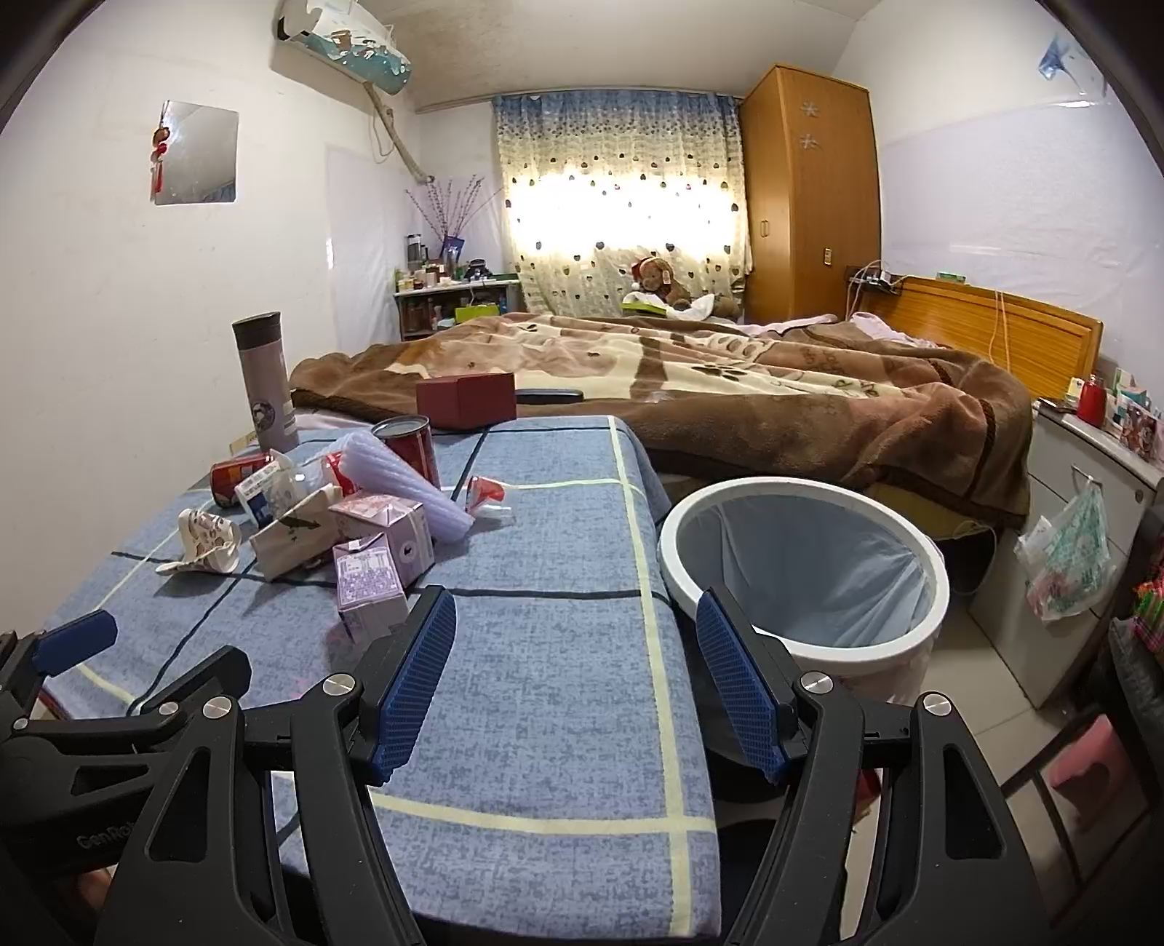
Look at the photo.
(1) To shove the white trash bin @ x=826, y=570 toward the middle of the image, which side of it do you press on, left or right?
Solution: right
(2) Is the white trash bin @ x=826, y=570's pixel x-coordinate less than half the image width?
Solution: no
